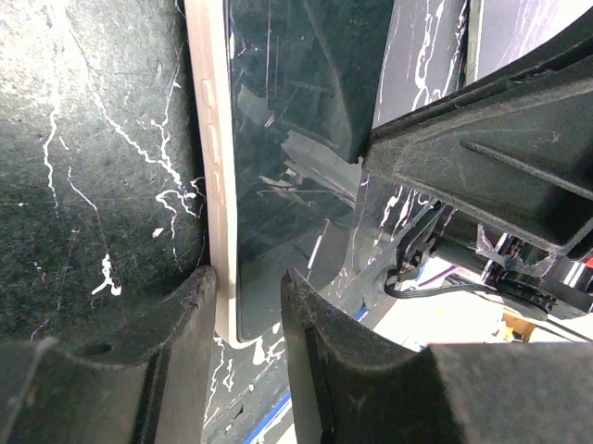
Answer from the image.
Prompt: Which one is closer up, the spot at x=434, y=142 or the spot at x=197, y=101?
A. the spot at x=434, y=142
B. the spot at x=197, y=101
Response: B

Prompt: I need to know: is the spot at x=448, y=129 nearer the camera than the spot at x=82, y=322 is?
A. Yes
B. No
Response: B

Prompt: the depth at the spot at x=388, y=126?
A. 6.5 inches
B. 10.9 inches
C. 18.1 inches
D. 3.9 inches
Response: A

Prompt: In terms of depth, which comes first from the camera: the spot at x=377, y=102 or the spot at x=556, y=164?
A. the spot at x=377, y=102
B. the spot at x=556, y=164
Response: B

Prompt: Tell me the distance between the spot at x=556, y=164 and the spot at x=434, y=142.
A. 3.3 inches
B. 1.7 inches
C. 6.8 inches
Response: B

